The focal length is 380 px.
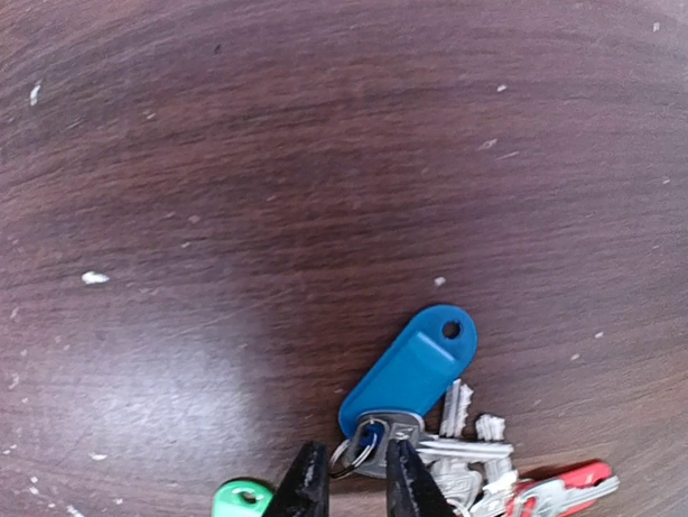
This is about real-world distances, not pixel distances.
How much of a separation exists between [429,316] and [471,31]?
85 millimetres

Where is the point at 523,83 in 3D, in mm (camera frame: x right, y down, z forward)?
(54, -53, 98)

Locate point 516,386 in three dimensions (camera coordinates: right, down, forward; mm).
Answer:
(53, 40, 105)

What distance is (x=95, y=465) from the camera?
102mm

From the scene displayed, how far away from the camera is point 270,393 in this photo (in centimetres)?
10.2

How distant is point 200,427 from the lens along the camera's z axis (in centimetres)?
10.2

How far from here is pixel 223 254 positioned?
0.10 m

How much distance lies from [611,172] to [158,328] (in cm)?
14.8

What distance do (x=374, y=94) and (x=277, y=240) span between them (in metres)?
0.05

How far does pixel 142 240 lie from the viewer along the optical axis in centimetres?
9.7

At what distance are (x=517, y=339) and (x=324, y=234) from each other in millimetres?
64

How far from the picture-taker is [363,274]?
100mm

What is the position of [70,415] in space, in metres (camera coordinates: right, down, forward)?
(-0.094, 0.054, 0.100)

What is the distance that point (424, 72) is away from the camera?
0.318 ft

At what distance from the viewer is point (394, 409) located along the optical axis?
0.10 m

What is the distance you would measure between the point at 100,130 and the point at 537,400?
160mm

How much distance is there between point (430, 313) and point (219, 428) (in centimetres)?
7.1

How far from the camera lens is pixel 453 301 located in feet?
0.33
